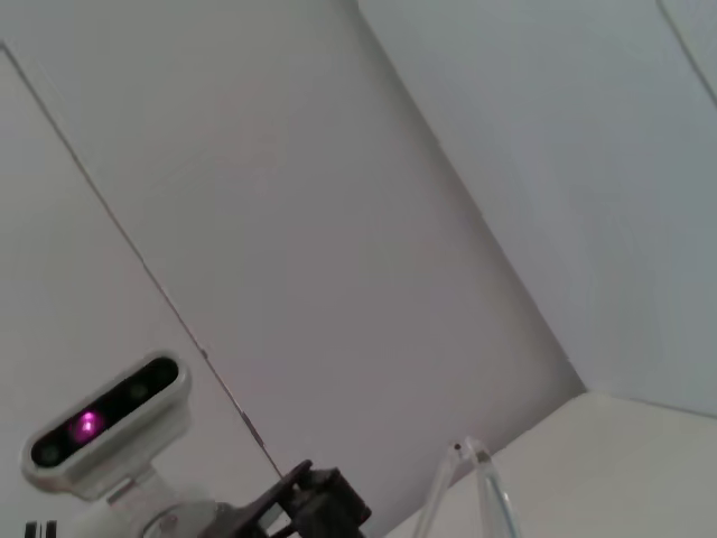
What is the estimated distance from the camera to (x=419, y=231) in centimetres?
77.8

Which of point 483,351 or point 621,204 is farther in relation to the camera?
point 483,351

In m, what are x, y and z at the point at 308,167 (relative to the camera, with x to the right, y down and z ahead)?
(-0.063, -0.114, 0.747)

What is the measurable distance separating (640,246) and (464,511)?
1.078 ft

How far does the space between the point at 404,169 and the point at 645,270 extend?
29.5 cm

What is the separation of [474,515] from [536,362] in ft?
0.67

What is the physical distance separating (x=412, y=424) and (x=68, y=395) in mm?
365

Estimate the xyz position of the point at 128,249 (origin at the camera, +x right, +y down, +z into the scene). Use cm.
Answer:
(-24.5, -2.2, 70.2)

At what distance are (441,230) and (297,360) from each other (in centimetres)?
22.3

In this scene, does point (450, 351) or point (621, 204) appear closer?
point (621, 204)

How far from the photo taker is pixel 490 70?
0.61 m

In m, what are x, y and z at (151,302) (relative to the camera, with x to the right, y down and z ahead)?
(-0.221, 0.032, 0.704)

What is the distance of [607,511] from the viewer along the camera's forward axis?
1.902 feet

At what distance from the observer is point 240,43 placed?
2.398ft

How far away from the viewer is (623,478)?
0.61 m

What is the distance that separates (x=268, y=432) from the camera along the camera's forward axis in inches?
28.83

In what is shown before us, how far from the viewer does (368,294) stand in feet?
2.50

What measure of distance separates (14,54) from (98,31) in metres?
0.08

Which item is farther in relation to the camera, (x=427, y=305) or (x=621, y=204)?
(x=427, y=305)

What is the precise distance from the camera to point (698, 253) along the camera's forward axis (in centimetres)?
53.0

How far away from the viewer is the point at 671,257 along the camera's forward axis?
554 mm
